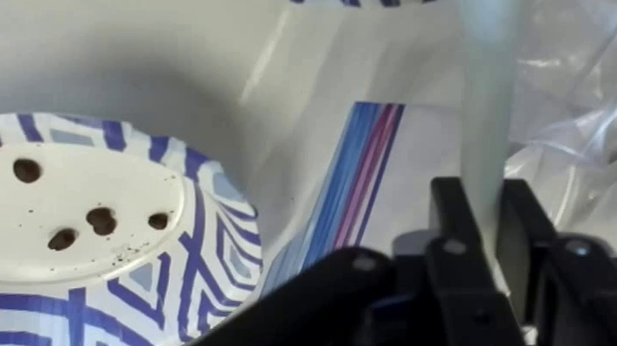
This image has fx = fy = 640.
pixel (578, 32) distance from viewpoint (cm)	21.6
pixel (578, 32) → pixel (192, 296) length (cm)	18.6
depth at pixel (192, 296) (cm)	27.6
depth to pixel (190, 16) (cm)	20.5
pixel (224, 53) camera range (cm)	21.8
point-to-point distance pixel (334, 175)–pixel (21, 260) (cm)	14.0
pixel (289, 82) to pixel (224, 53) straight line (cm)	2.8
